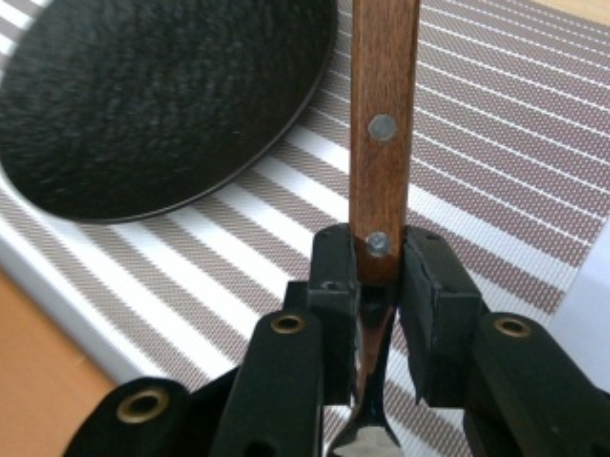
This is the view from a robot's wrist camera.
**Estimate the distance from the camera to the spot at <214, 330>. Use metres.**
0.192

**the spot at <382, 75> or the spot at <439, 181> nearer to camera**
spot at <382, 75>

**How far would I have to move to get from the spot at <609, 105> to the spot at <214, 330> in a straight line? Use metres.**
0.208

